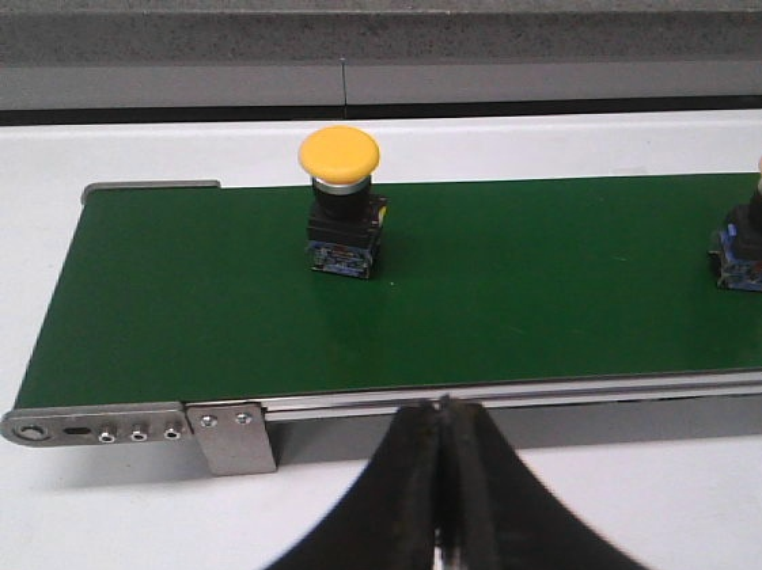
(1) The yellow button at (x=340, y=155): how wide? Tell me briefly.
Solution: Best guess: 0.038 metres.
